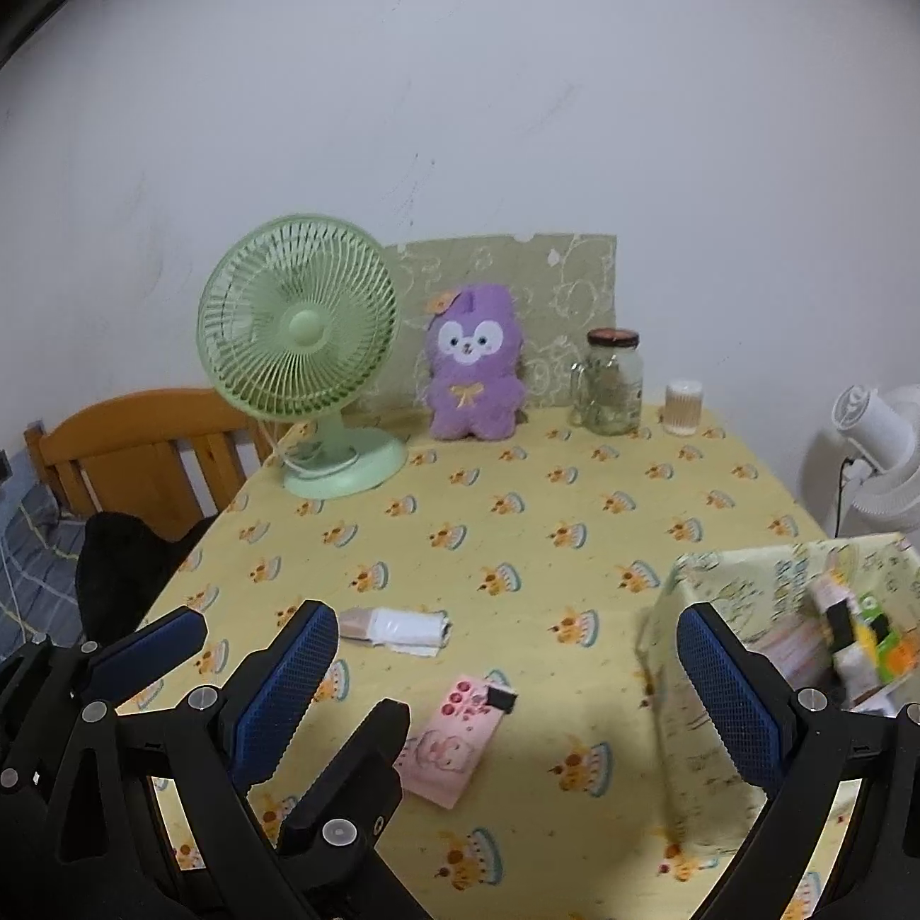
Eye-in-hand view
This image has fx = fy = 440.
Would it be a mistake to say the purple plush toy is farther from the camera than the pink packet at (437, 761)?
No.
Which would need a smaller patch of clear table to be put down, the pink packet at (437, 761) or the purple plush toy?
The pink packet.
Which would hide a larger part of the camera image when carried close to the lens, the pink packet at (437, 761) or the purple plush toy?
The purple plush toy.
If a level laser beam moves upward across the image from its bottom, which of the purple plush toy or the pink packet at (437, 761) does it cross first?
The pink packet.
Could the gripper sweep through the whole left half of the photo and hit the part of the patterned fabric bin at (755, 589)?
No.
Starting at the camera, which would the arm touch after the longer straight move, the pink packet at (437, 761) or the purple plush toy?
The purple plush toy.
